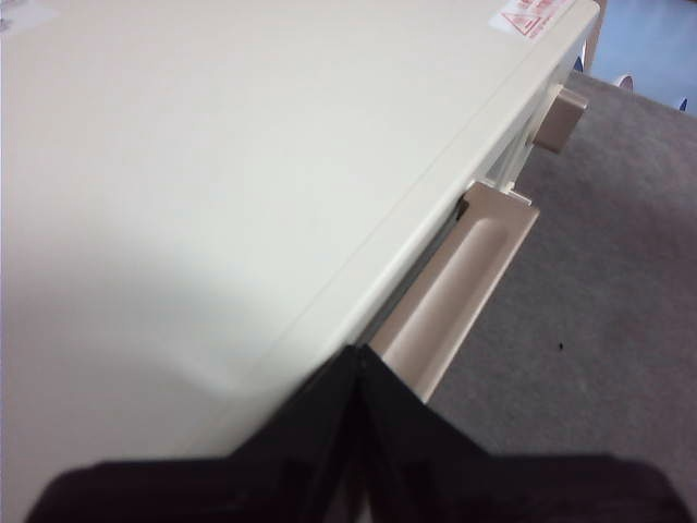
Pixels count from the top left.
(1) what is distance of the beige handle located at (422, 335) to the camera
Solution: Maybe 0.146 m.
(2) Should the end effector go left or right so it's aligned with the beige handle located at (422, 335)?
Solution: Pretty sure it's right.
